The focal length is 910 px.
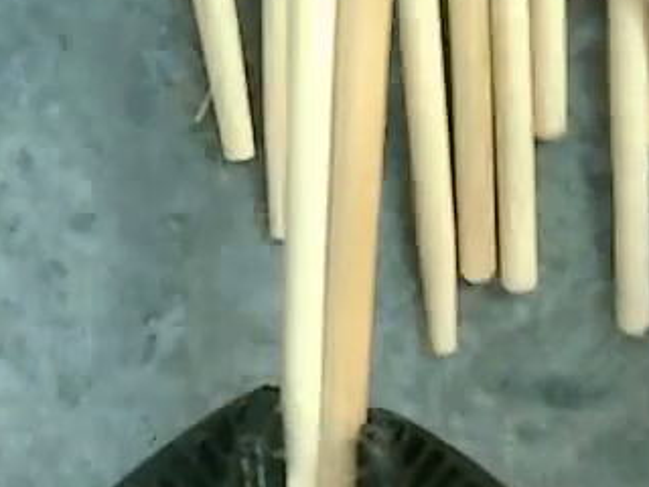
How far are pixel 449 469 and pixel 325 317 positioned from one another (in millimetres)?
26

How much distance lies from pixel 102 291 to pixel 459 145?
0.061m

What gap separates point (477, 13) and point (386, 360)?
0.187 ft

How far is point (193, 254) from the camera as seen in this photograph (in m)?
0.145

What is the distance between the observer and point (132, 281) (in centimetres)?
14.7

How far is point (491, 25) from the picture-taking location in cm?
13.3

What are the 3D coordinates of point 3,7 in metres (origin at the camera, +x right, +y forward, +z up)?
(-0.046, 0.134, 0.034)

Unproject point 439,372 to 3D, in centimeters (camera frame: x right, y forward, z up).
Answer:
(1.9, 15.1, -2.1)

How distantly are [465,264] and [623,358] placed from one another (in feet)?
0.107

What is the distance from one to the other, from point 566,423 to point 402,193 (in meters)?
0.049

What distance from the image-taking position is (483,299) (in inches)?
5.81

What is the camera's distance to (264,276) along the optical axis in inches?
5.76

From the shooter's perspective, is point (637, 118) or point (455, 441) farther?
point (455, 441)

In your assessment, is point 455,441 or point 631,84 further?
point 455,441

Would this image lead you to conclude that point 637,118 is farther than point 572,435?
No

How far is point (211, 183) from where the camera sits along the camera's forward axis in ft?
0.466

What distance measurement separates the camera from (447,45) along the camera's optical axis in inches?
5.37

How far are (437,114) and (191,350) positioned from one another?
0.180 ft

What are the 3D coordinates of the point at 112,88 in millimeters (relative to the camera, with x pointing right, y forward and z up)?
(-31, 138, 23)

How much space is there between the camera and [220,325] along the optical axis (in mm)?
149

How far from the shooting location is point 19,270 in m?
0.146
